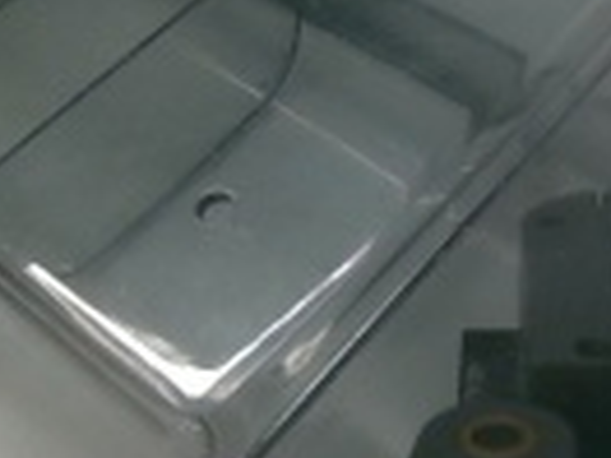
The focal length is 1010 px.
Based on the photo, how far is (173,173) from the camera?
0.493ft

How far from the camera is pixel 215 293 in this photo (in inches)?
5.16

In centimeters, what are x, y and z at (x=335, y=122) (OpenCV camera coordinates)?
(0.5, -1.6, 15.3)

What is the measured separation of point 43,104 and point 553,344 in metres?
0.116

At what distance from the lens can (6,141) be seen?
0.538 ft

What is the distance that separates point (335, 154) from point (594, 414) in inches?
3.20

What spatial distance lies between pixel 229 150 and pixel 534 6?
0.054 m

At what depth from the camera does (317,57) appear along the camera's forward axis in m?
0.164

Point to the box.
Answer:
[224, 2]

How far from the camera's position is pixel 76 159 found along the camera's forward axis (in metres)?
0.157

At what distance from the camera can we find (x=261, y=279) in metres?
0.132

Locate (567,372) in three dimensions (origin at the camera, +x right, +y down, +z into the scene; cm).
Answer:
(1.9, 1.0, 7.1)

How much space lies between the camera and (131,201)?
0.148m

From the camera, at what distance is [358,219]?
137 mm
